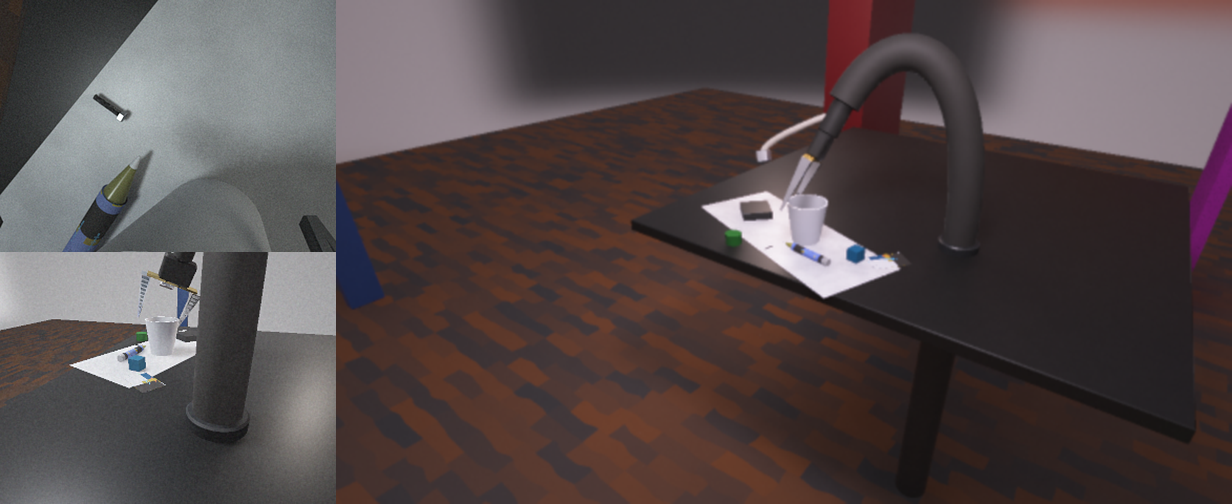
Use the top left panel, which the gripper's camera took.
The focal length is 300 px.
1. Would you say the spot at [103, 134] sits under 300 mm away from the camera?
(A) Yes
(B) No
A
2. Depth ordering question: the spot at [304, 93] in front of the spot at [194, 178] relative to the camera?
(A) Yes
(B) No
A
3. Distance of the marker seen at [103, 211] relative to the spot at [304, 93]?
(A) 135 mm
(B) 42 mm
(C) 23 mm
(D) 75 mm
A
4. how far apart the bolt seen at [110, 108] and the spot at [249, 110]
(A) 83 mm
(B) 321 mm
(C) 163 mm
A
5. Compute the depth of the bolt seen at [110, 108] in camera coordinates.
(A) 184 mm
(B) 269 mm
A
6. Please compute the straight-line distance between the spot at [335, 97] and the spot at [260, 146].
(A) 81 mm
(B) 45 mm
B
7. In this picture, how far from the camera is the marker seen at [103, 211]?
(A) 117 mm
(B) 186 mm
(C) 296 mm
B
